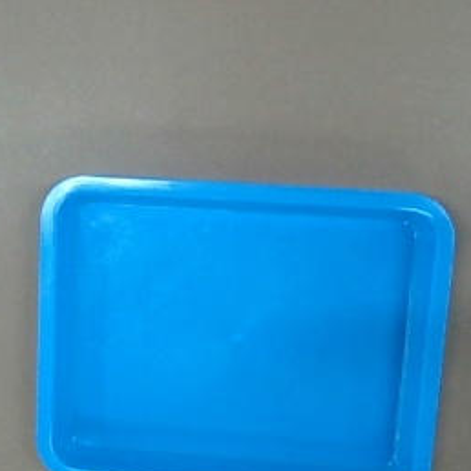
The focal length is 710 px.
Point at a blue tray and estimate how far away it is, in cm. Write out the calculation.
Pixel: (243, 334)
Opposite edges: (40, 331), (442, 352)
Span in the image = √((442 - 40)² + (352 - 331)²) = 403 px
Physical span ≈ 33.4 cm
Distance = focal length × physical span / span in the image = 710 × 33.4 / 403 = 58.8 cm
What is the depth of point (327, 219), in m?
0.59
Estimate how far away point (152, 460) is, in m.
0.62
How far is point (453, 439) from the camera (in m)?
0.61
